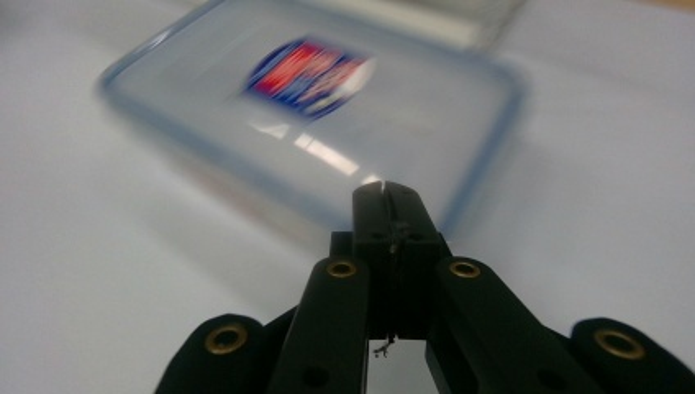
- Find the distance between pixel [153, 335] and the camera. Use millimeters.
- 175 millimeters
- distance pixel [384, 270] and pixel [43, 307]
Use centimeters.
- 20 centimeters
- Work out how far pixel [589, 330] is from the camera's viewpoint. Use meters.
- 0.06 meters
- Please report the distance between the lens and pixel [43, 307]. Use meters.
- 0.19 meters
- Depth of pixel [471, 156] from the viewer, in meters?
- 0.22 meters
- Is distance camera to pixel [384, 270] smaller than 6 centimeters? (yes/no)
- No
